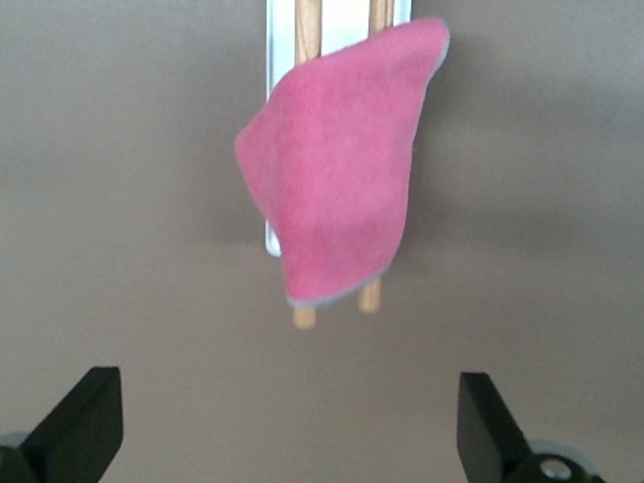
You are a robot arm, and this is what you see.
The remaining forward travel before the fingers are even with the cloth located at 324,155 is 163 millimetres.
